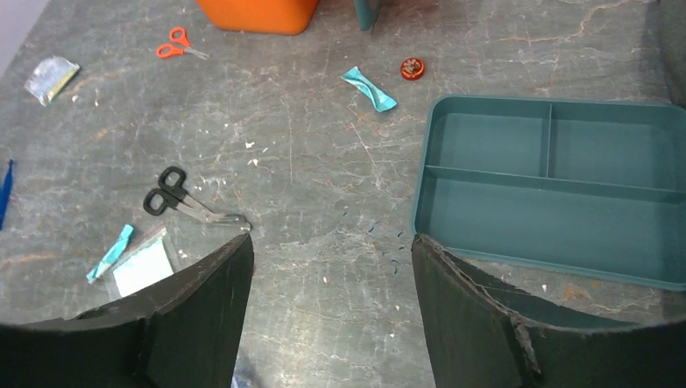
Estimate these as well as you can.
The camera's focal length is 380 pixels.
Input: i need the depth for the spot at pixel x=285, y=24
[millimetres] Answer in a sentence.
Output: The range from the camera to the spot at pixel x=285, y=24 is 468 millimetres.
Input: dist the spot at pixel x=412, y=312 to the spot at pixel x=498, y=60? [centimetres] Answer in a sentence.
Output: As the crow flies, the spot at pixel x=412, y=312 to the spot at pixel x=498, y=60 is 27.5 centimetres.
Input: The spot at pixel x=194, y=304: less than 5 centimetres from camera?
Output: no
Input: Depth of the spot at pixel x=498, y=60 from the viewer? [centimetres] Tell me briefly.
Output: The depth of the spot at pixel x=498, y=60 is 40.4 centimetres.
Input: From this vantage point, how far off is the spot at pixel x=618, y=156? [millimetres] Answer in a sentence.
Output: Looking through the camera, the spot at pixel x=618, y=156 is about 339 millimetres away.
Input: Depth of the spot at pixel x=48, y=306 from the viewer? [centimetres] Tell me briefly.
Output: The depth of the spot at pixel x=48, y=306 is 42.4 centimetres.
